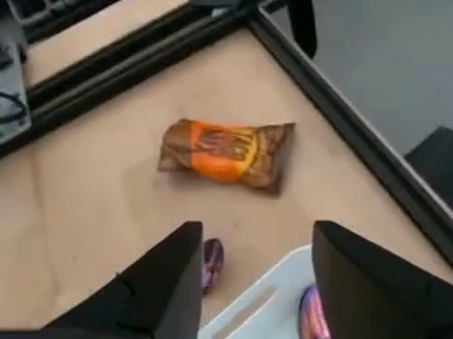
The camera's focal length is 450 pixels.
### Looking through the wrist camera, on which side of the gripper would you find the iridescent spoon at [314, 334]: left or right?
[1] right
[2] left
1

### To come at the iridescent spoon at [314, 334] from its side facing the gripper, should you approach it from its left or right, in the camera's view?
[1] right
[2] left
2

